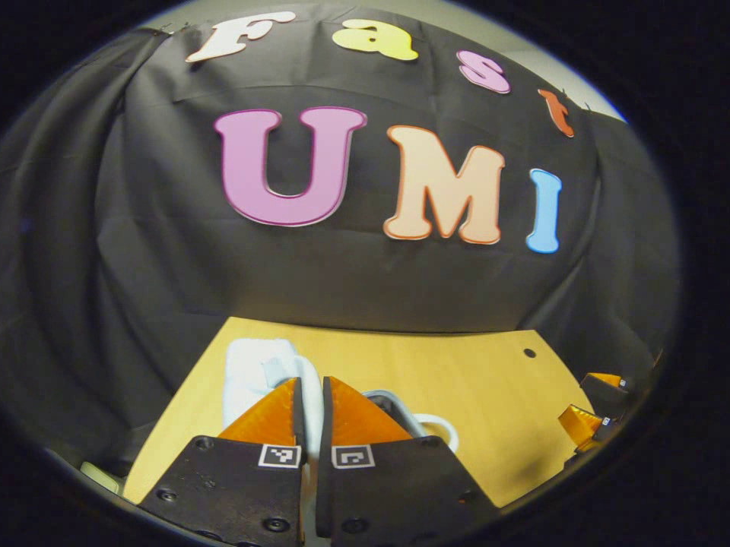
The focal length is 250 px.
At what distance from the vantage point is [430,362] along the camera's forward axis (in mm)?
594

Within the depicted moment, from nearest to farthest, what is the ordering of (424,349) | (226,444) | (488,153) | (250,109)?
(226,444) < (250,109) < (488,153) < (424,349)

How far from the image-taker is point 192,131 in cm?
35.3

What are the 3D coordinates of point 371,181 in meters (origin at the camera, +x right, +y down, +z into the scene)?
(0.020, -0.217, 0.479)

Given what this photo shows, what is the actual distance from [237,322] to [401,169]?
63.3cm

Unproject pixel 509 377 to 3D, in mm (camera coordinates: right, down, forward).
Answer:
(431, 320, 544)

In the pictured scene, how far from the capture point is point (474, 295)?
0.656m

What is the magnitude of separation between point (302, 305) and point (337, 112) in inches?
21.42

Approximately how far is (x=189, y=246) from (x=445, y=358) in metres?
0.764

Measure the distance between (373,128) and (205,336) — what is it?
0.820m

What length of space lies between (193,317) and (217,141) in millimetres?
582

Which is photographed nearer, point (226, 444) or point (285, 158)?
point (226, 444)

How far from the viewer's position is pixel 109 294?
0.407 m

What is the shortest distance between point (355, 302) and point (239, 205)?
0.400 metres

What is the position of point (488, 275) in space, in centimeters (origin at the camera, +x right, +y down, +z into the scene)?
(35.3, 0.4, 62.7)

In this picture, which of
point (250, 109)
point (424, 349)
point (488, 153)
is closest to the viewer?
point (250, 109)

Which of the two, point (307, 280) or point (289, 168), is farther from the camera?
point (307, 280)

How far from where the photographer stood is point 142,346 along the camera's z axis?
526 millimetres

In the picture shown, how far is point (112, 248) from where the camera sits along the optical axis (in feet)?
1.305

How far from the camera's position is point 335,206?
0.492m

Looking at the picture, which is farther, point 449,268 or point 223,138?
point 449,268

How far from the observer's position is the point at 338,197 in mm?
482

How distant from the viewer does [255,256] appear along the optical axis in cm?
54.0
